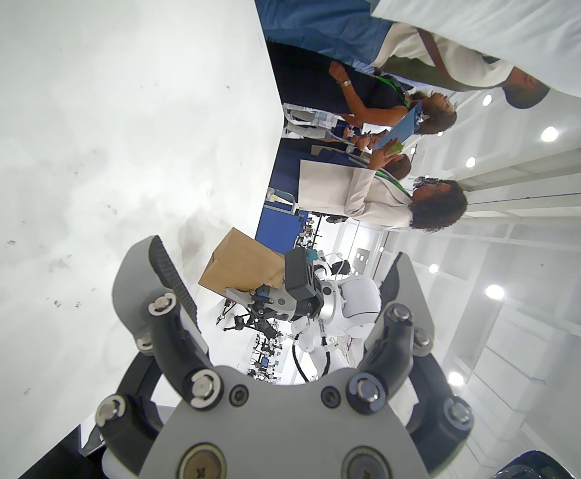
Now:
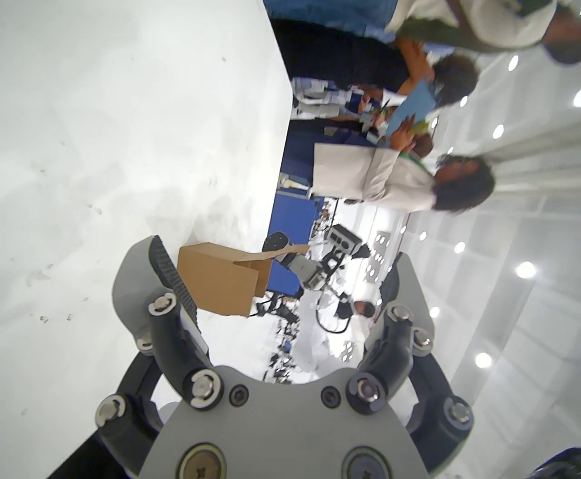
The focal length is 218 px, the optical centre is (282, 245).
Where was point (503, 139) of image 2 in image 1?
[475, 169]
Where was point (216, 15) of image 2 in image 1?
[223, 45]
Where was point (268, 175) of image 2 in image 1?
[256, 188]
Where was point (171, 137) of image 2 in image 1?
[175, 147]
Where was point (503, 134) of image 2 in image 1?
[475, 165]
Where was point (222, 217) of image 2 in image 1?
[212, 224]
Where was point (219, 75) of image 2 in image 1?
[221, 96]
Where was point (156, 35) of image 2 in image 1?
[171, 59]
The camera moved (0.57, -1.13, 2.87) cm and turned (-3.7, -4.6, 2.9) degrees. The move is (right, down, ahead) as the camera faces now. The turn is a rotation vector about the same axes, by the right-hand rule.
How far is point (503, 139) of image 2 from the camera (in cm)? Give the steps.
Match in image 1: (475, 169)
Lens distortion: too large to triangulate
Estimated depth: about 385.9 cm
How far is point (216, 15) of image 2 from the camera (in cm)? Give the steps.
Match in image 1: (223, 45)
Lens distortion: too large to triangulate
Estimated depth: about 24.7 cm
